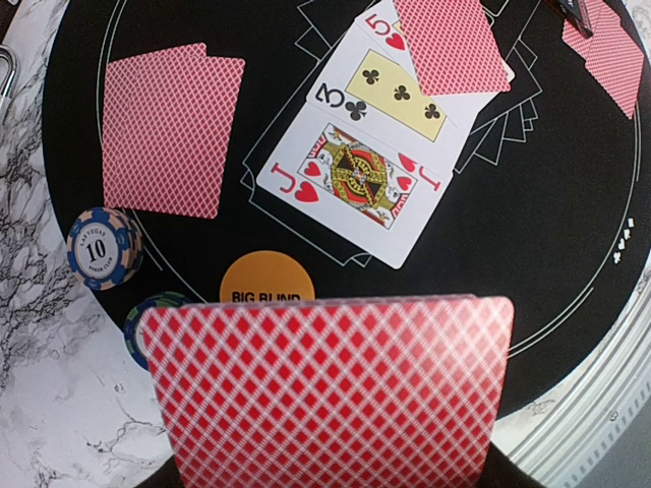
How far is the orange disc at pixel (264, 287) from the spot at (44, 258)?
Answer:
14.4 cm
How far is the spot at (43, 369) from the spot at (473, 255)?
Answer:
28.7 cm
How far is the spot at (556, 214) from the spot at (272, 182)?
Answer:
17.7 cm
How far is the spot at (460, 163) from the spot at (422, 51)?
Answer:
6.9 cm
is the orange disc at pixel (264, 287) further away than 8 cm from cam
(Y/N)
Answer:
Y
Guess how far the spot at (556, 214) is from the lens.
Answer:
18.9 cm
